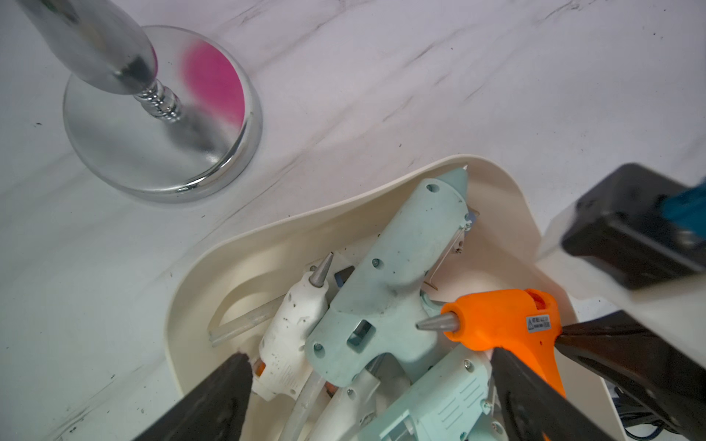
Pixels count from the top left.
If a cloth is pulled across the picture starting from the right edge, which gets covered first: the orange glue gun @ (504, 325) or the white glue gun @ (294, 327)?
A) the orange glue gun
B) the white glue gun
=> A)
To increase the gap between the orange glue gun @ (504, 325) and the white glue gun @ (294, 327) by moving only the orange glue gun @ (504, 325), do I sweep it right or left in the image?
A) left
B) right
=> B)
